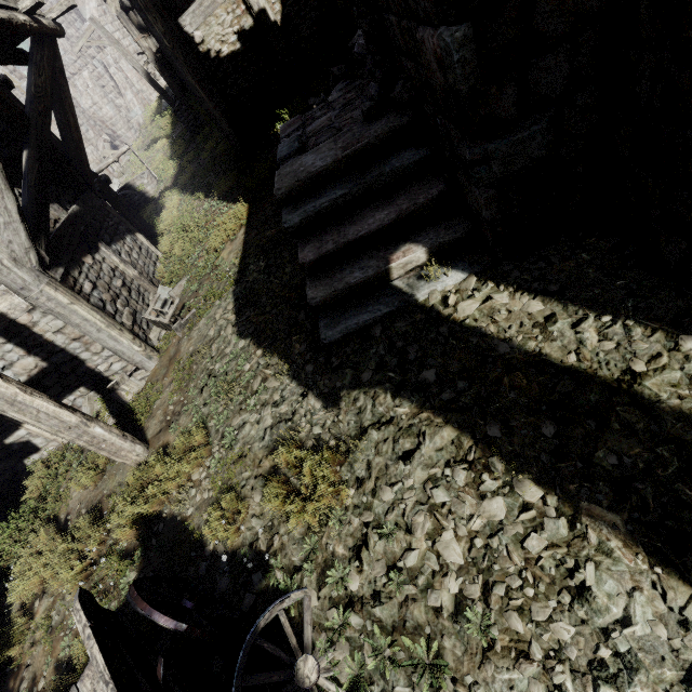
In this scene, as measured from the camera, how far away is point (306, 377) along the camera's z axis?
4.75 meters

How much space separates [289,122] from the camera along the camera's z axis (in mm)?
7469

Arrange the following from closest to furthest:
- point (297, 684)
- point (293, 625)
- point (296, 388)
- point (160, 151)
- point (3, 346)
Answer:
point (297, 684) → point (293, 625) → point (296, 388) → point (3, 346) → point (160, 151)

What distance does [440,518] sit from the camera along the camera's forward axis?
301 centimetres

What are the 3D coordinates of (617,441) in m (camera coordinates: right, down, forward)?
(2.13, 0.75, 2.71)

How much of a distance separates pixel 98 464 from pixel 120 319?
2831 millimetres

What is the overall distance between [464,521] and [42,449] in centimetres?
906

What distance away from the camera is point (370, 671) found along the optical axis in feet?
9.05

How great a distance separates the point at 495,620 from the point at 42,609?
644 centimetres

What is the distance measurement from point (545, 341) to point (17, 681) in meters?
7.87

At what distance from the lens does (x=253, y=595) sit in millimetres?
3537

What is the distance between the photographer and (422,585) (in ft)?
9.45

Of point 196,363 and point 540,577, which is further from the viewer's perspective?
point 196,363

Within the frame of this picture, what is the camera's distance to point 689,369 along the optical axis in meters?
2.72

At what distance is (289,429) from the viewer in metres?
4.38

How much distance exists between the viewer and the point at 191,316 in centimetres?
741

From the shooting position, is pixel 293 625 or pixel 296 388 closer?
pixel 293 625

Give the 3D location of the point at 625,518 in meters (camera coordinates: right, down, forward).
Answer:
(2.00, 1.23, 2.47)

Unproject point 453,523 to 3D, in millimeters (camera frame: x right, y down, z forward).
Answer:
(930, 1537, 2990)

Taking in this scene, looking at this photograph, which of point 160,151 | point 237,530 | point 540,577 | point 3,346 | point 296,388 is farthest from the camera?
point 160,151

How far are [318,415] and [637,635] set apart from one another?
3.19 meters

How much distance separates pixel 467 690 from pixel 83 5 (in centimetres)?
4709

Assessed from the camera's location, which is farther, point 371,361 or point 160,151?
point 160,151
